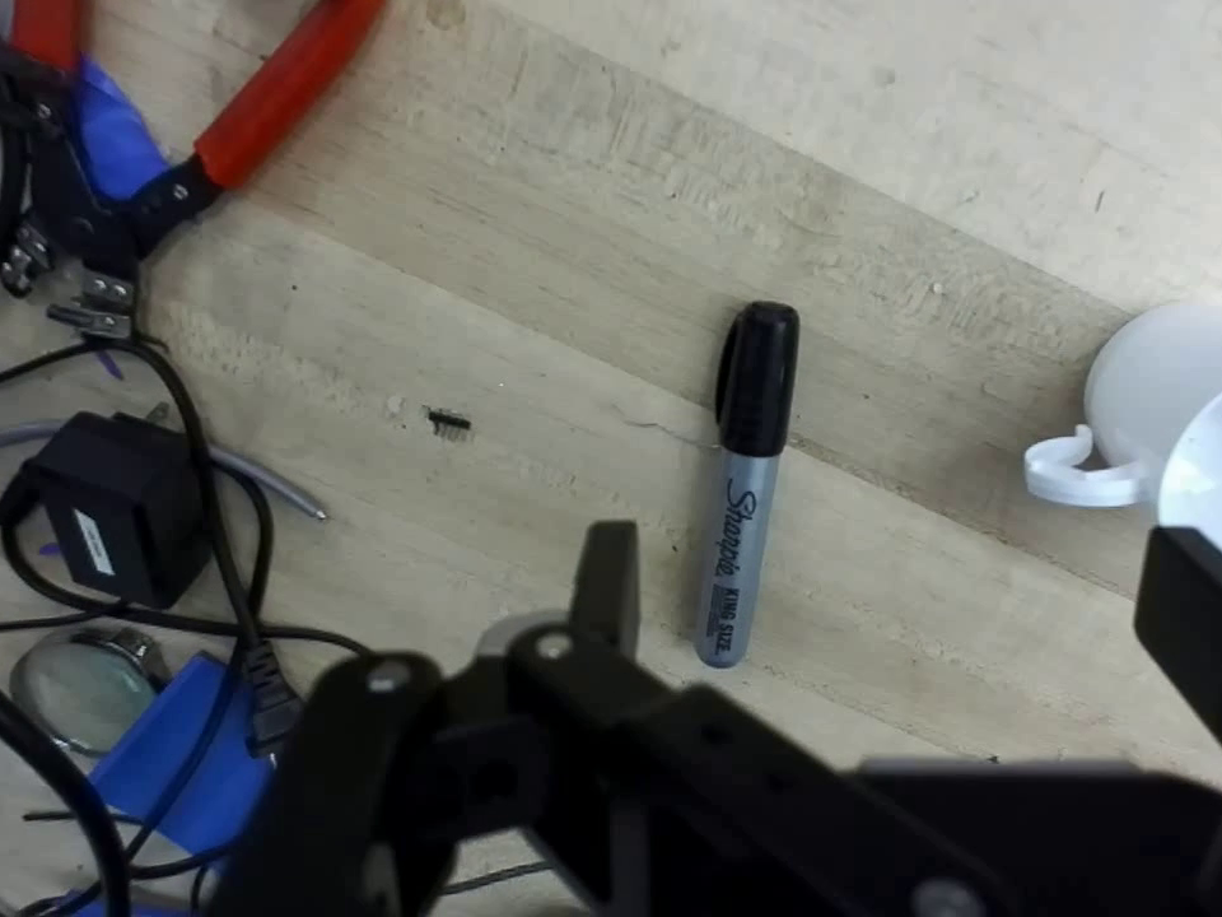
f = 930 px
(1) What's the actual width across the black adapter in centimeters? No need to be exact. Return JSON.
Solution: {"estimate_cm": 7}
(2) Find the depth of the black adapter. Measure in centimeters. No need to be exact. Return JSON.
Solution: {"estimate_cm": 31}
